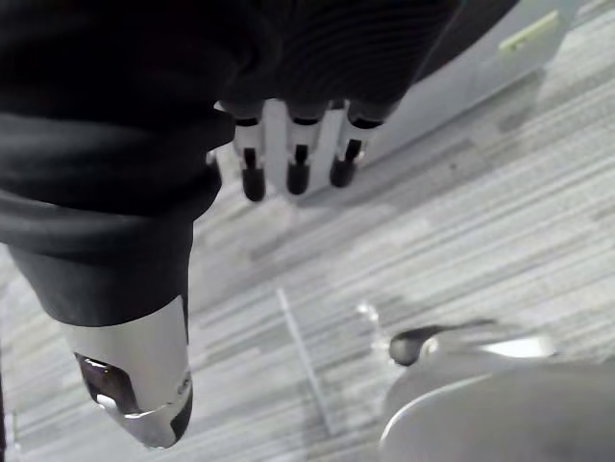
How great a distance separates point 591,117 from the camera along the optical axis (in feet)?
1.562

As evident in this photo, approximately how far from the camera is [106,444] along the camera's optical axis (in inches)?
29.11

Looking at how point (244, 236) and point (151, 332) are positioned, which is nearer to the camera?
point (151, 332)

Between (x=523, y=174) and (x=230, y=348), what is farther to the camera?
(x=230, y=348)

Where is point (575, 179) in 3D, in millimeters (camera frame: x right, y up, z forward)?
(454, 103, 472)

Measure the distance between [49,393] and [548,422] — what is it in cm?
118.9

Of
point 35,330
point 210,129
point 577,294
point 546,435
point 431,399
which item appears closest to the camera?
point 210,129

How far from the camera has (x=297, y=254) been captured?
0.629 meters

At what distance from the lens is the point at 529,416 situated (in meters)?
0.183

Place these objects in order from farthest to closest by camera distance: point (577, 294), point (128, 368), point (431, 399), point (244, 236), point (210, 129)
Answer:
point (244, 236)
point (577, 294)
point (431, 399)
point (128, 368)
point (210, 129)

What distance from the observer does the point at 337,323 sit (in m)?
0.569

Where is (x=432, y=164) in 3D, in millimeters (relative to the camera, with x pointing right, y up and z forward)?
(256, 149, 557)

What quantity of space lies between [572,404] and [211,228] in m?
0.706

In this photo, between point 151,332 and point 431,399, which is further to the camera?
point 431,399

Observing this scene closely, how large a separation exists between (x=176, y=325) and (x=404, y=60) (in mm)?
85

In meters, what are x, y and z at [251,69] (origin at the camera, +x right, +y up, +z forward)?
(-0.008, 0.029, 0.048)

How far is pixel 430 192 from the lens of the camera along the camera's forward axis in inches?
21.64

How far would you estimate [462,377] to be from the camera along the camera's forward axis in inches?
8.79

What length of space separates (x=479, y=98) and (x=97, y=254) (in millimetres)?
692

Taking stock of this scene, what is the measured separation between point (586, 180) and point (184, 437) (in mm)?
929

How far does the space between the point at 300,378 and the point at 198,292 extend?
325mm

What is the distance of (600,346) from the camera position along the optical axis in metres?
0.419

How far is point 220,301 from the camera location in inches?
27.07
